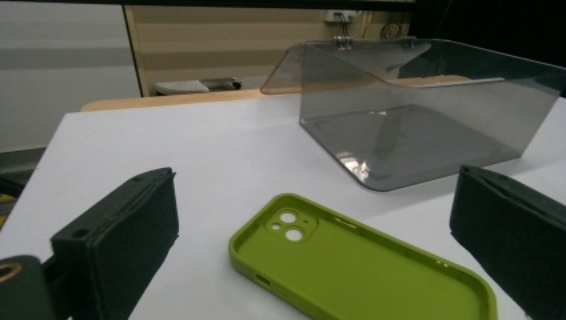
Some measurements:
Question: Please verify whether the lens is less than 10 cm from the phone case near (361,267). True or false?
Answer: false

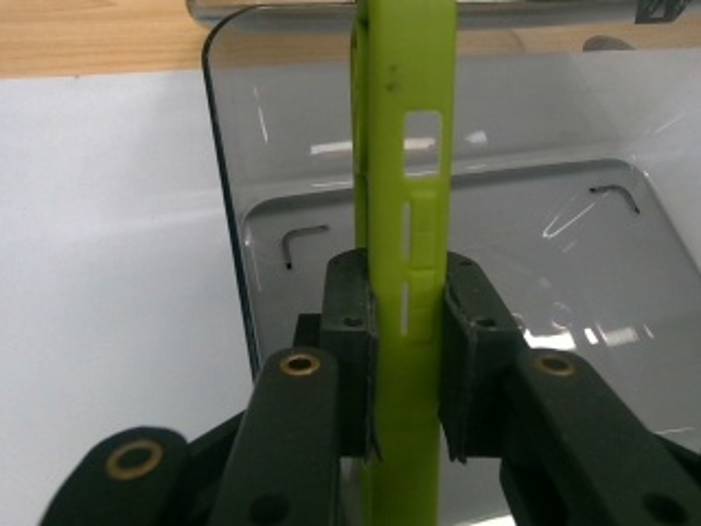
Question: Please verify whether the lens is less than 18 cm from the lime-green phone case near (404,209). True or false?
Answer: true

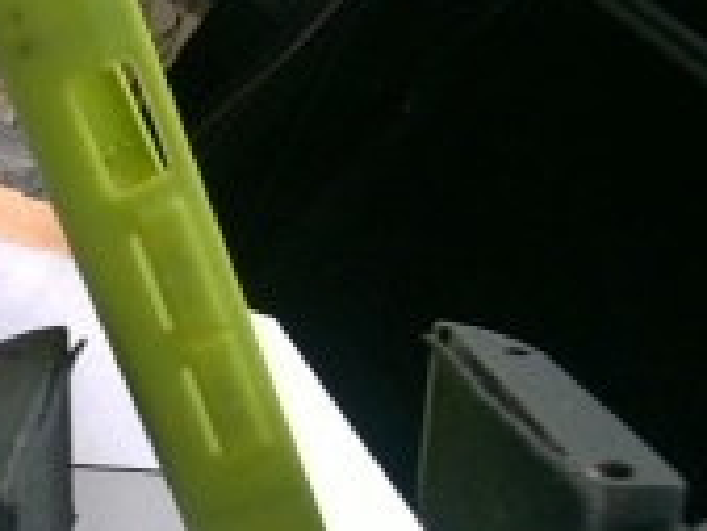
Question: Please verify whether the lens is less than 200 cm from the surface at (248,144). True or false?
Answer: true

